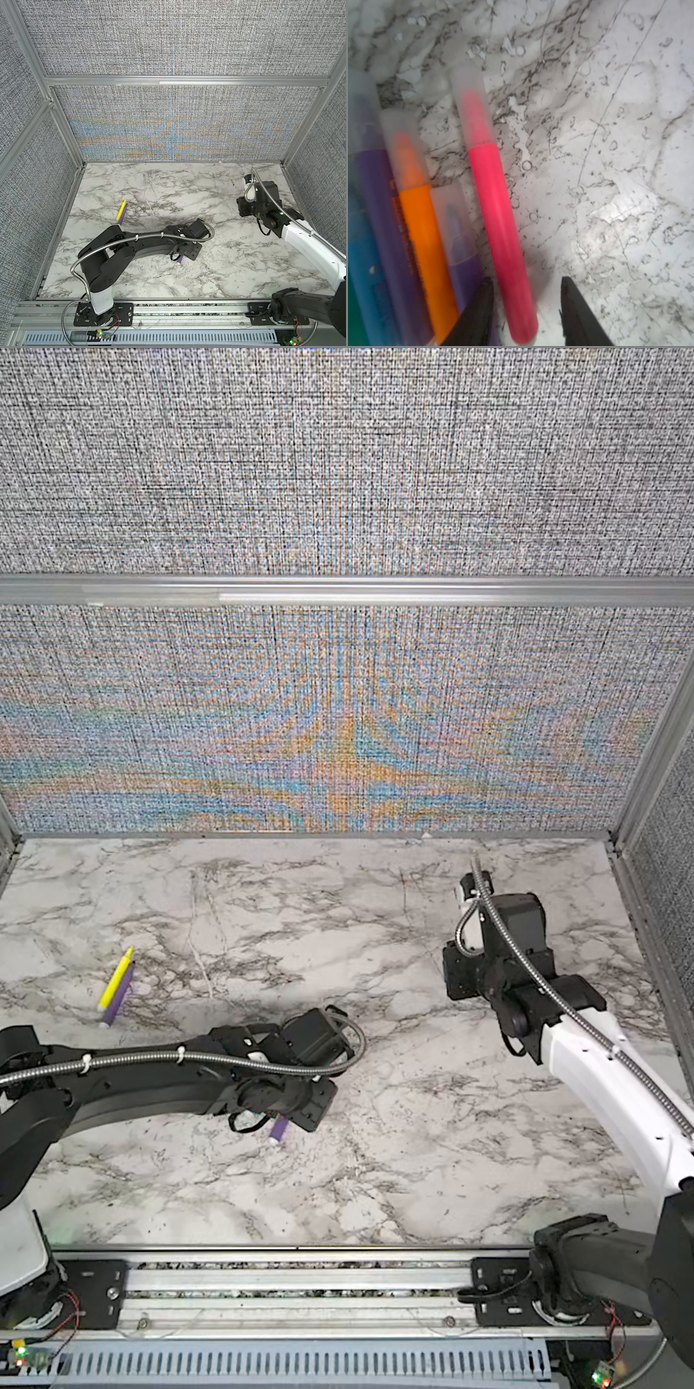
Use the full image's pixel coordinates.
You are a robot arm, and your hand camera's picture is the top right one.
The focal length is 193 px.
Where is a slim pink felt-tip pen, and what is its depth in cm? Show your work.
Position in the image: (499, 225)
Endpoints: (480, 208), (510, 201)
Apparent span = √((510 − 480)² + (208 − 201)²) = 31 px
True span ≈ 1.5 cm
Distance = focal length × true span ÷ apparent span = 193 × 1.5 ÷ 31 = 9.3 cm
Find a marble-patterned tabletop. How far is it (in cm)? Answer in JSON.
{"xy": [661, 149], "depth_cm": 10.6}
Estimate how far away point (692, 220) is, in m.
0.11
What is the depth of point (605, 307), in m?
0.11
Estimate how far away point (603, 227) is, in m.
0.11
